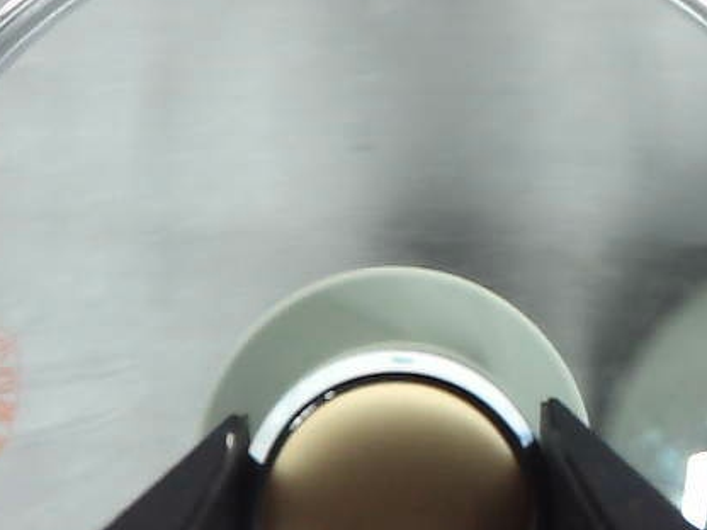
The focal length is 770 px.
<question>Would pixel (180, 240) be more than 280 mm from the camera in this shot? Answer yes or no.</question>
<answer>yes</answer>
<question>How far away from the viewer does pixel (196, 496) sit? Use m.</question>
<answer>0.099 m.</answer>
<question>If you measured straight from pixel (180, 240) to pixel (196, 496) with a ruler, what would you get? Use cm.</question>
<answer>The distance is about 32.0 cm.</answer>
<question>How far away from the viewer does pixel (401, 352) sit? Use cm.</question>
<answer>Depth: 11.3 cm.</answer>
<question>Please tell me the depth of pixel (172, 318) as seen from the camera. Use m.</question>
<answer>It's roughly 0.403 m from the lens.</answer>
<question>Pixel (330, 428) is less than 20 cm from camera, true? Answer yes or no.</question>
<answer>yes</answer>
